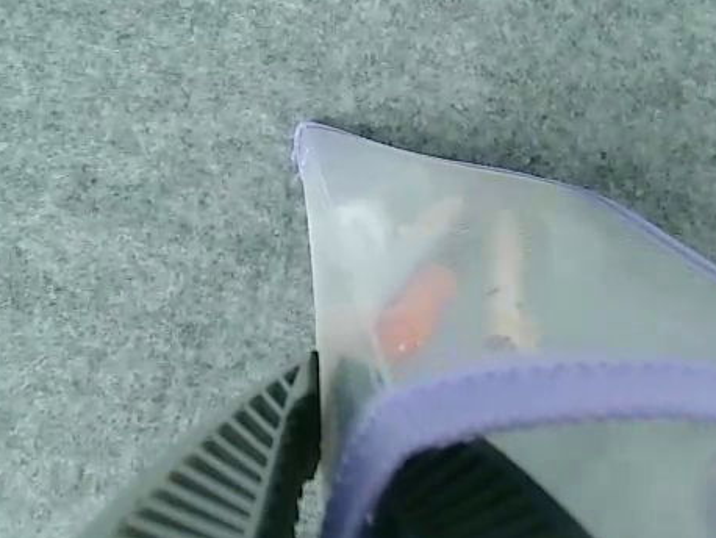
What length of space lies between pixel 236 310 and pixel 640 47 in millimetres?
201

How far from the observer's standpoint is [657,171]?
0.969 ft

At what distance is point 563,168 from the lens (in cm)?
29.3

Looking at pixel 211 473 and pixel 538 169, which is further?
pixel 538 169

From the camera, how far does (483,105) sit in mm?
291

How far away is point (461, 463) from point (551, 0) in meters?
0.247

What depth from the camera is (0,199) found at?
0.908ft

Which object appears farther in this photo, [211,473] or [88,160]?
[88,160]

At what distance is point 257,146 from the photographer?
0.283 meters

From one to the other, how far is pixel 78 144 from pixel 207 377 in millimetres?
104

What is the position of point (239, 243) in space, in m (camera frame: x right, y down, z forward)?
(-0.047, -0.010, 0.282)

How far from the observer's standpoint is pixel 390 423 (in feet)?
0.321

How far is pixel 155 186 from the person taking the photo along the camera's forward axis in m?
0.281

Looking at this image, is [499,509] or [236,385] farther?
[236,385]

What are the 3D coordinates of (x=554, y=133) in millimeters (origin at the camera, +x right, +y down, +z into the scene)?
(82, -57, 293)

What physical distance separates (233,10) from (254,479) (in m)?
0.231

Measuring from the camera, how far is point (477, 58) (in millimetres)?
291
